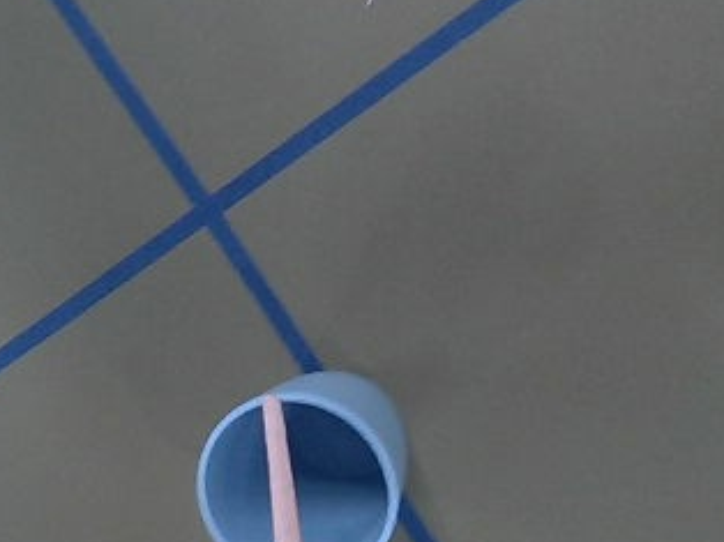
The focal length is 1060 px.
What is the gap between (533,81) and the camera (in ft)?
1.570

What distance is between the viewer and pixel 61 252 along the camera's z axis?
0.521 meters

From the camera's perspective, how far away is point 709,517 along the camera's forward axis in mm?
485

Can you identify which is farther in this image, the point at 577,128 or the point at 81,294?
the point at 81,294

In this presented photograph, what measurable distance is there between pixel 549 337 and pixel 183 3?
22.8cm

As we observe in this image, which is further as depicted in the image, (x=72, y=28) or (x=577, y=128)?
(x=72, y=28)

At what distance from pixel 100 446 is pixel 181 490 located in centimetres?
4.7

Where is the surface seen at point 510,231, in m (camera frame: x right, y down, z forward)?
(0.065, -0.017, 0.486)

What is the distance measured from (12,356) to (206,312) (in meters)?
0.108

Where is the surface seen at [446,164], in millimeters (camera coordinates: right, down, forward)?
(37, -47, 487)

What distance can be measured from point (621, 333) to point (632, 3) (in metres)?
0.138

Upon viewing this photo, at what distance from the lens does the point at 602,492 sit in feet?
1.610

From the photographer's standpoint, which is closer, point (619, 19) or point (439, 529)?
point (619, 19)

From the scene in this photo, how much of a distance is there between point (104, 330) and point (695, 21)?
0.976 feet

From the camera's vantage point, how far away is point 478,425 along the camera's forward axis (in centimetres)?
49.7

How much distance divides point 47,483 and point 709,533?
320 mm

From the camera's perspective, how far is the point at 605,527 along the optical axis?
49.2 centimetres

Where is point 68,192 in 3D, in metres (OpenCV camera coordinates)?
(-0.145, -0.039, 0.518)

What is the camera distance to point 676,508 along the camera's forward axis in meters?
0.486

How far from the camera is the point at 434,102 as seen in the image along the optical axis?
486 millimetres

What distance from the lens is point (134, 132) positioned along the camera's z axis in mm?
511
